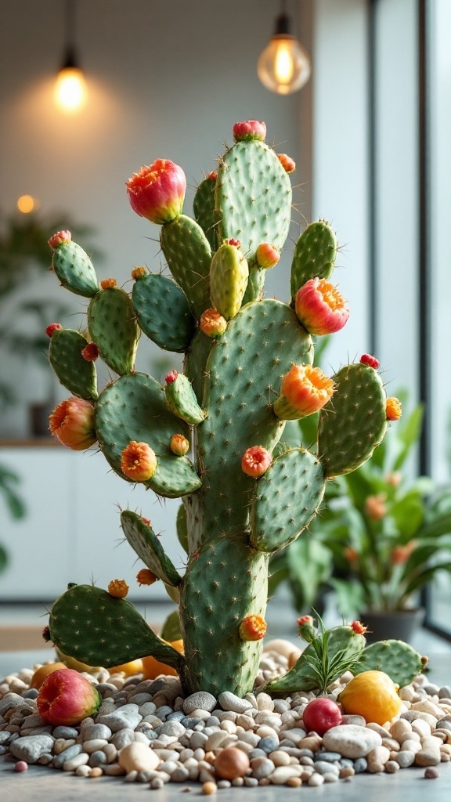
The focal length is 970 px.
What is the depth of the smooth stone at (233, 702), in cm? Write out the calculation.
Opposite edges: (219, 695), (250, 709)
Real size ~ 4.1 cm
Apparent size = sqrt((250 - 219)**2 + (709 - 695)**2) = 34 px
Depth = focal length * real size / apparent size = 970 * 4.1 / 34 = 117.0 cm
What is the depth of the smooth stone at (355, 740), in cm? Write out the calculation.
Opposite edges: (323, 736), (381, 745)
Real size ~ 6.4 cm
Apparent size = sqrt((381 - 323)**2 + (745 - 736)**2) = 59 px
Depth = focal length * real size / apparent size = 970 * 6.4 / 59 = 105.2 cm
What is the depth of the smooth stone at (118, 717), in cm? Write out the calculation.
Opposite edges: (98, 722), (138, 706)
Real size ~ 5.1 cm
Apparent size = sqrt((138 - 98)**2 + (722 - 706)**2) = 43 px
Depth = focal length * real size / apparent size = 970 * 5.1 / 43 = 115.0 cm
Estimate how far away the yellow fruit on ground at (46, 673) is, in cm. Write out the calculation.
Opposite edges: (30, 687), (63, 663)
Real size ~ 5.8 cm
Apparent size = sqrt((63 - 30)**2 + (687 - 663)**2) = 41 px
Depth = focal length * real size / apparent size = 970 * 5.8 / 41 = 137.2 cm
